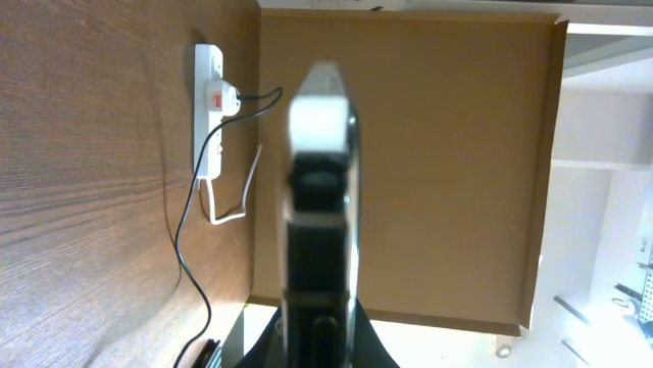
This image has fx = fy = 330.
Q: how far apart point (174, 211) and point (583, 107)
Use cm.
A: 266.1
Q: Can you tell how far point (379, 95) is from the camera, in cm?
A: 89.1
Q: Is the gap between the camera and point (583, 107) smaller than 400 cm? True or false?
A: True
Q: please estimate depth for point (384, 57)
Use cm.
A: 88.2
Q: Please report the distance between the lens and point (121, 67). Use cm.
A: 33.4
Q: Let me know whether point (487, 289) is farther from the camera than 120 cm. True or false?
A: False
